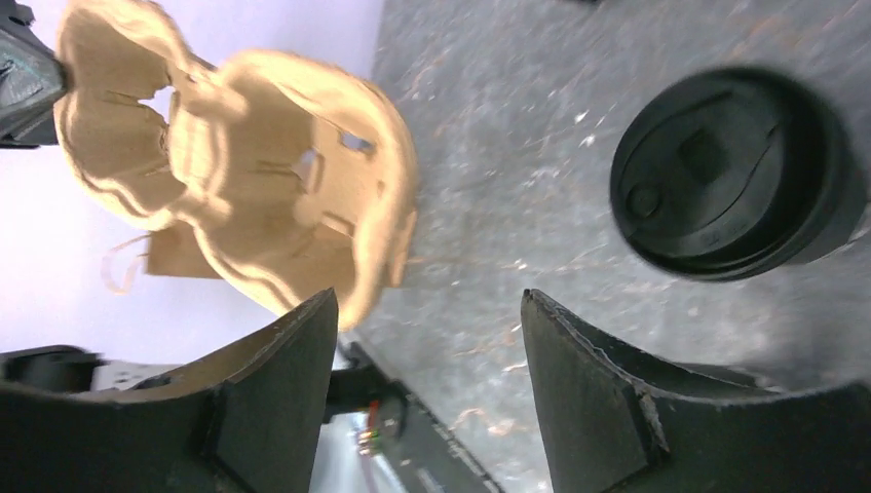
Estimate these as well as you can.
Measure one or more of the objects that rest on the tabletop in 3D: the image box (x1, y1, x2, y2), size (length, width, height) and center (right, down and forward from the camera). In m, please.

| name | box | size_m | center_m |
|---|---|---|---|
| black round container | [610, 68, 867, 281] | [0.080, 0.076, 0.123] | [0.155, -0.023, 0.207] |

